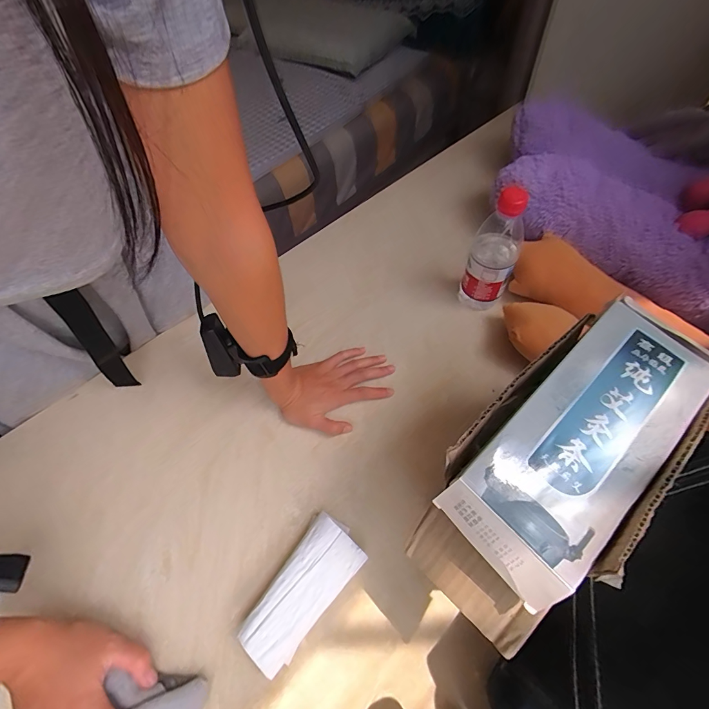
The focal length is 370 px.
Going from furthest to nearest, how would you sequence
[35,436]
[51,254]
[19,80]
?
1. [35,436]
2. [51,254]
3. [19,80]

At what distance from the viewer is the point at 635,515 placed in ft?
0.74

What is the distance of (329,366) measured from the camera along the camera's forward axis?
50.1 centimetres

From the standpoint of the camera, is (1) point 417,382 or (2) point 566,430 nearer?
(2) point 566,430

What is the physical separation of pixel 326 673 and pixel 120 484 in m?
0.31

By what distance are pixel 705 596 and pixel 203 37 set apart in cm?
49.5

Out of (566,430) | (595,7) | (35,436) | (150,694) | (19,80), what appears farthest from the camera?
(595,7)

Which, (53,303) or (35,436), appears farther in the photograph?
(35,436)

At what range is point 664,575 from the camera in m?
0.30

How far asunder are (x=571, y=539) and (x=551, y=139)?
26.88 inches

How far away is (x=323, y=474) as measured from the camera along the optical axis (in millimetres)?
441

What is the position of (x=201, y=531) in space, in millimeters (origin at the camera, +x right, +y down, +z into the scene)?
(-169, 196, 410)

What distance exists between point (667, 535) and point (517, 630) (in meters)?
0.16

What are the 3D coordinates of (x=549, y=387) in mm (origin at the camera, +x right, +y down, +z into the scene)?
(141, 24, 267)

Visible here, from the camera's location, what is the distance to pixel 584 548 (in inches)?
8.91

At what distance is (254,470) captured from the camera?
0.45m

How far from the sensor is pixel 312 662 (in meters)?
0.34

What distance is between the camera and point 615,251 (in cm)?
51.0

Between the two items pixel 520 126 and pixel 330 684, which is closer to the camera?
pixel 330 684

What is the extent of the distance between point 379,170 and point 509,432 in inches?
55.82

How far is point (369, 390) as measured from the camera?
1.565 feet

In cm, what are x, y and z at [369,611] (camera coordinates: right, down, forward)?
(1.4, 25.2, 36.3)

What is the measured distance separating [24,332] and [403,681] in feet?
1.64
